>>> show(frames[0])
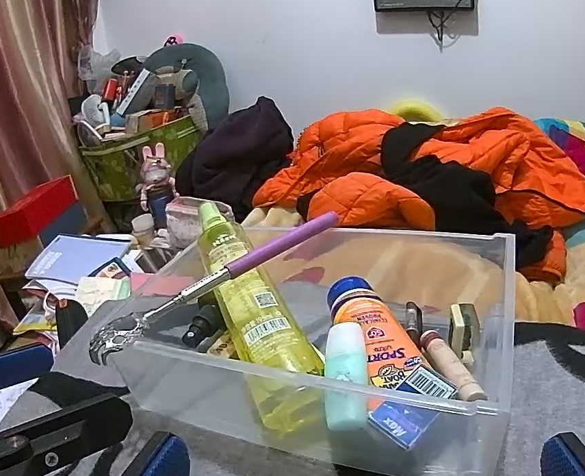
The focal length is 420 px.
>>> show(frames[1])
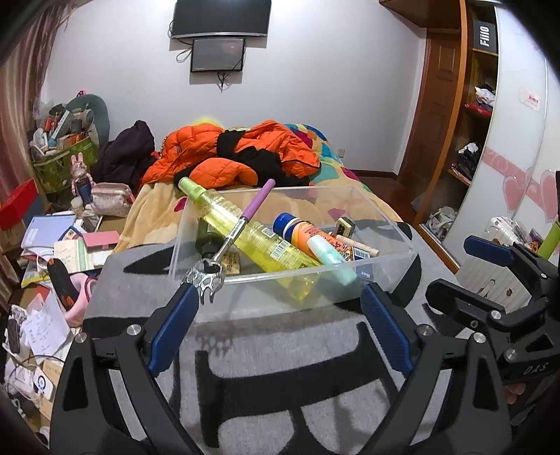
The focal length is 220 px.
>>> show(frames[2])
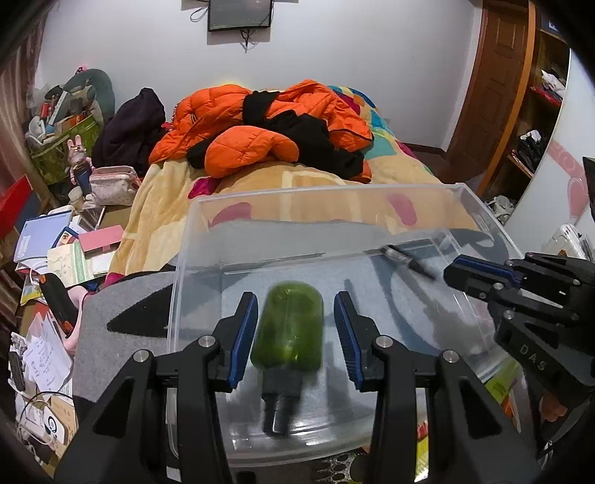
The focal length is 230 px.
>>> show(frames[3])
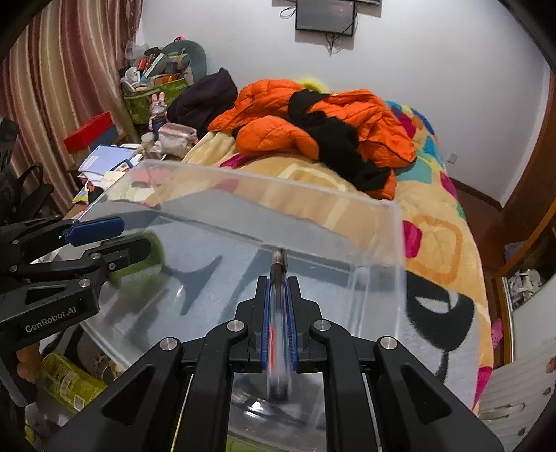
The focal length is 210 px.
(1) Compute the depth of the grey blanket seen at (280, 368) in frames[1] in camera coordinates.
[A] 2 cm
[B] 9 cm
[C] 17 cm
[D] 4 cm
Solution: C
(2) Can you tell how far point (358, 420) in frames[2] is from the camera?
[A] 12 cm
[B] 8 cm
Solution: A
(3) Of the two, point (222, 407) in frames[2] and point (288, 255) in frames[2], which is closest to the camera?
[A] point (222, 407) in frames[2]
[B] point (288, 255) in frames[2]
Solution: A
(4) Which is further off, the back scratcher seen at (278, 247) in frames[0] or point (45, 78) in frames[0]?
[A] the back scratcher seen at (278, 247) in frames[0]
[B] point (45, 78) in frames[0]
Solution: B
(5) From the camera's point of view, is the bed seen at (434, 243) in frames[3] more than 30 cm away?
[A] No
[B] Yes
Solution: B
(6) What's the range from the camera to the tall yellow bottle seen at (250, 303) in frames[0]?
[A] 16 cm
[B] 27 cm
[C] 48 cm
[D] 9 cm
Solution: B
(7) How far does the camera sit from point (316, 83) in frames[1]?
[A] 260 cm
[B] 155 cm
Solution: B
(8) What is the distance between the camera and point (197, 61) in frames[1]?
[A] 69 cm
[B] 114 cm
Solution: B
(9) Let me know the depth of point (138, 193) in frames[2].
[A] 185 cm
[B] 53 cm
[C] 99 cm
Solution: B
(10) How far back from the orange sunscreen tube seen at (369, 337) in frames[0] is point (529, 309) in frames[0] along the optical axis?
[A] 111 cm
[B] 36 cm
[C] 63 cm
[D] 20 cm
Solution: D
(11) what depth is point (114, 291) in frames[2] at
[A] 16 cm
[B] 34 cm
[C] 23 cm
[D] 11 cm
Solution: A
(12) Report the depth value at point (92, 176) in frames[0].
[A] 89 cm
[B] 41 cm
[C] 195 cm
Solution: C
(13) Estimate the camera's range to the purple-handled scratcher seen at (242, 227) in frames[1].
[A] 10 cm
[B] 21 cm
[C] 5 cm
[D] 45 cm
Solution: B
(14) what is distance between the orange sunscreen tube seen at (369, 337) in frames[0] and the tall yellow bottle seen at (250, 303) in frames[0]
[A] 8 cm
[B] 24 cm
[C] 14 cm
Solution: A
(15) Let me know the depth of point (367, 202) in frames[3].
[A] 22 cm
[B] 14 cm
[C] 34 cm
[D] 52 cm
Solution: B
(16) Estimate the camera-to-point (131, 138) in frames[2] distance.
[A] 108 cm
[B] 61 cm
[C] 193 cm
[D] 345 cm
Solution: B
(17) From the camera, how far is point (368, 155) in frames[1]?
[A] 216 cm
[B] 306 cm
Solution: A
